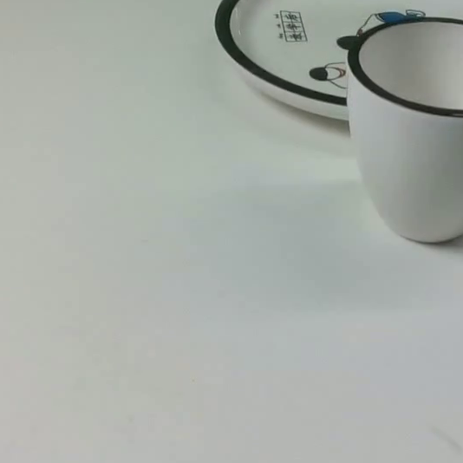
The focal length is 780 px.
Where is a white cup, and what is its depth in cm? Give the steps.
Pixel: (450, 80)
Edge pixels: (448, 19), (448, 239)
Size in the image = 239 - 19 = 220 px
True size ~ 9.1 cm
Distance = focal length * true size / size in the image = 780 * 9.1 / 220 = 32.3 cm
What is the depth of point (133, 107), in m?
0.400
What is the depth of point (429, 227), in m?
0.313
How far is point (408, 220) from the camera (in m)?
0.314
